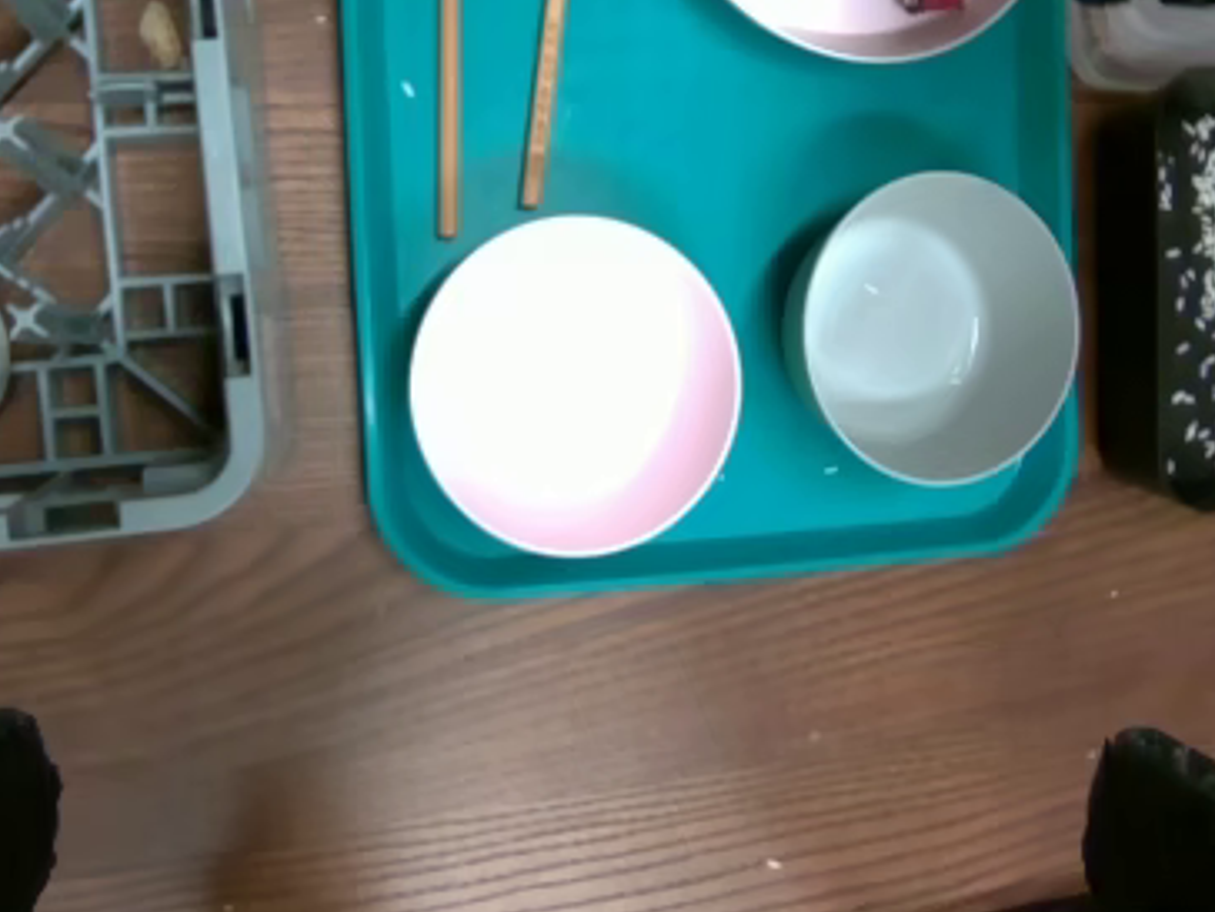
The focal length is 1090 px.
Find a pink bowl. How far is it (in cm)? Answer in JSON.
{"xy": [575, 379], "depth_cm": 41.2}
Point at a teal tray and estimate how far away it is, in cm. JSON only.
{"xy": [729, 135], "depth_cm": 44.2}
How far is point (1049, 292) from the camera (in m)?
0.436
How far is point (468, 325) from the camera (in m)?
0.386
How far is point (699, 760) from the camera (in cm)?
45.0
